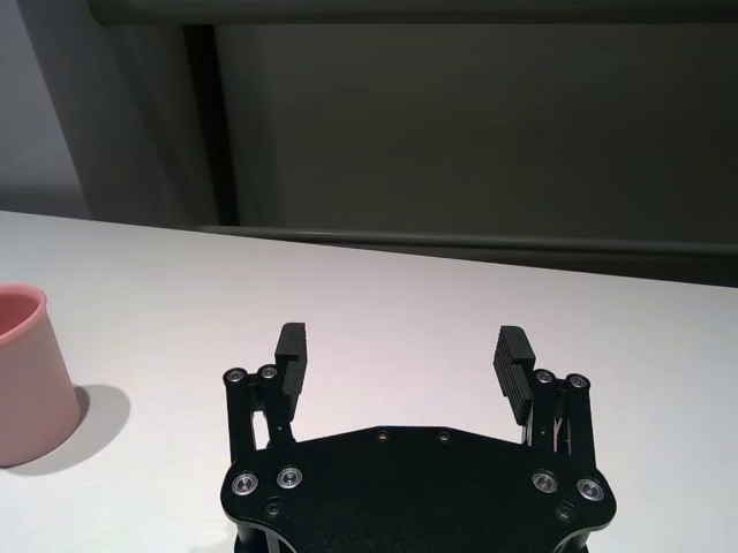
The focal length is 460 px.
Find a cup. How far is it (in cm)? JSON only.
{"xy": [28, 385], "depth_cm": 23.3}
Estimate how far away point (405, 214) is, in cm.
96.1
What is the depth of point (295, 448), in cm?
11.1
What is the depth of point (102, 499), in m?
0.23
